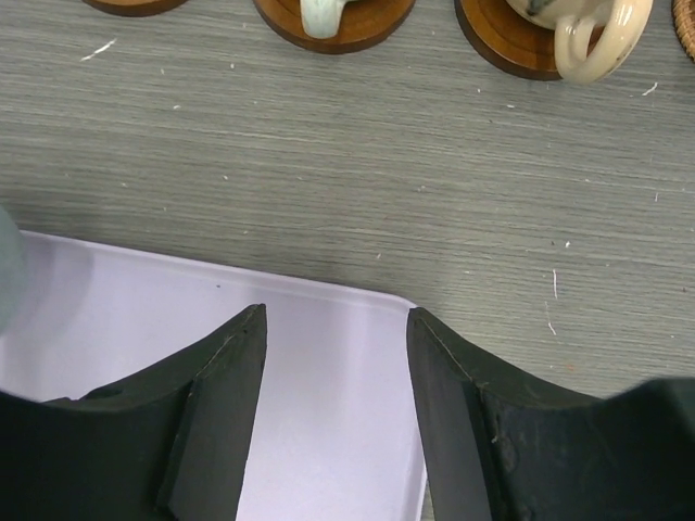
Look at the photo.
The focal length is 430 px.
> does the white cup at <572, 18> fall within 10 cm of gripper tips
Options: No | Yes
No
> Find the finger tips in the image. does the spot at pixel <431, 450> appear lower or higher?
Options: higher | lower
lower
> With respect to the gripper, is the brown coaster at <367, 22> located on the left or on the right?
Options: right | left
right
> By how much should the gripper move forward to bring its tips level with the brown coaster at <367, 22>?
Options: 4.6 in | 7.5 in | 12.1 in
7.5 in
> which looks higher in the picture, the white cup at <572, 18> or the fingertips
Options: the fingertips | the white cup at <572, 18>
the white cup at <572, 18>
